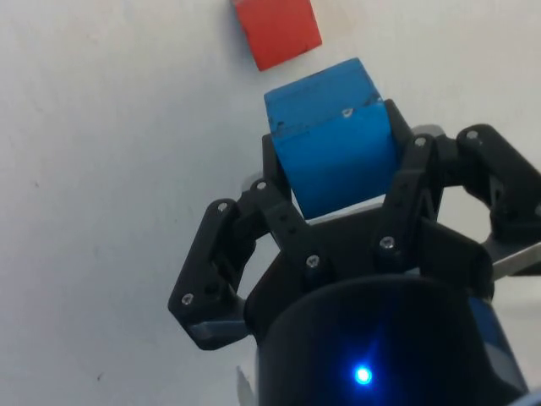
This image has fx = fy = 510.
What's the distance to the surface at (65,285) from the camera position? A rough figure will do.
~51 centimeters

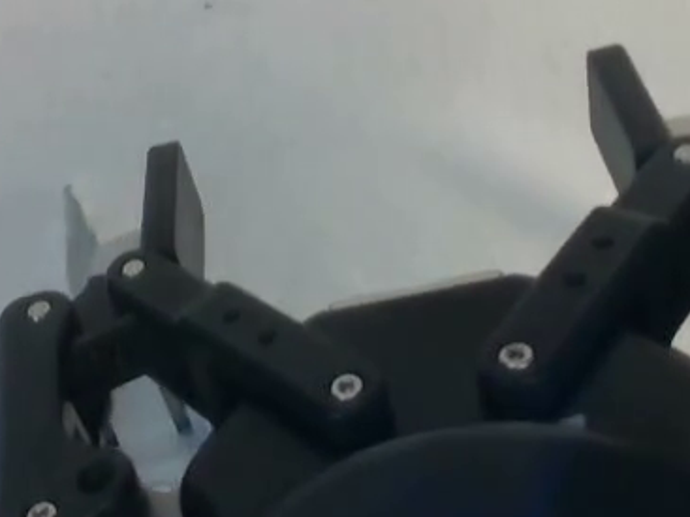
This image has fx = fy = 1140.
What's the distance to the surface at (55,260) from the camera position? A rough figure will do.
~51 centimeters

